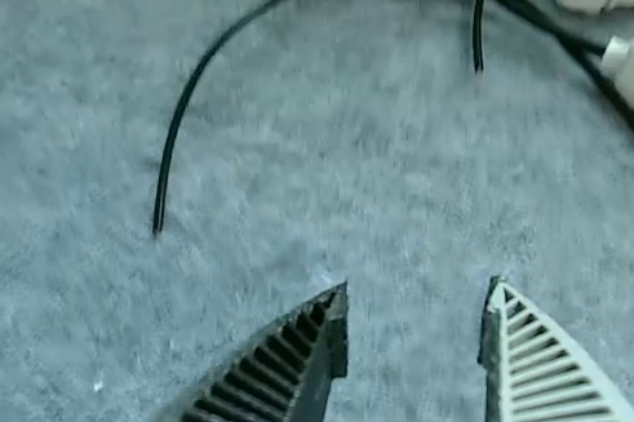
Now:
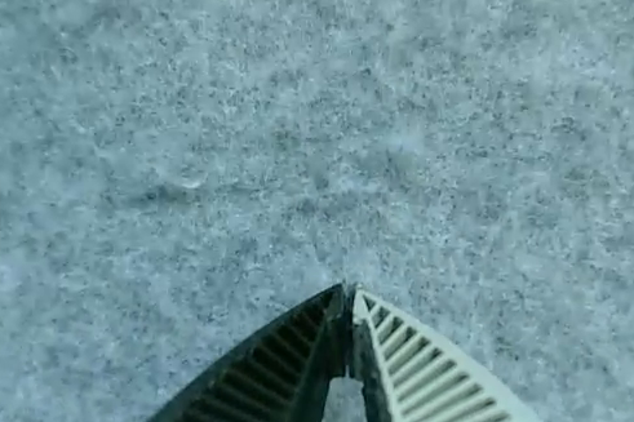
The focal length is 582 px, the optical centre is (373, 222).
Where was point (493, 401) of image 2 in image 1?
on the gripper
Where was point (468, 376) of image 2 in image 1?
on the gripper
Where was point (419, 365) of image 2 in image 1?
on the gripper
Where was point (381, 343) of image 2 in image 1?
on the gripper
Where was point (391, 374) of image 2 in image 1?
on the gripper
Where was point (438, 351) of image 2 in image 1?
on the gripper
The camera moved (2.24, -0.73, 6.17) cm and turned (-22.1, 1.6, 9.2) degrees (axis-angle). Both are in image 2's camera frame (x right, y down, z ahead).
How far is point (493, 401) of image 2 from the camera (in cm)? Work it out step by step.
In image 1: it moves with the camera, so can't triangulate
Depth by eye ≈ 9.1 cm
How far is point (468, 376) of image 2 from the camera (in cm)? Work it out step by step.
In image 1: it moves with the camera, so can't triangulate
Depth by eye ≈ 9.7 cm
